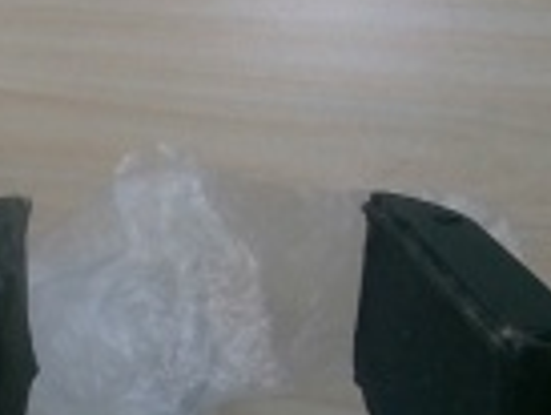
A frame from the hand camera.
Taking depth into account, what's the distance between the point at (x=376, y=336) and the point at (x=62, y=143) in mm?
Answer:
111 millimetres
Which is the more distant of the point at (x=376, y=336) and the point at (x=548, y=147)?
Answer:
the point at (x=548, y=147)
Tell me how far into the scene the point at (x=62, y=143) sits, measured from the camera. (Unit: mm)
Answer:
191 millimetres
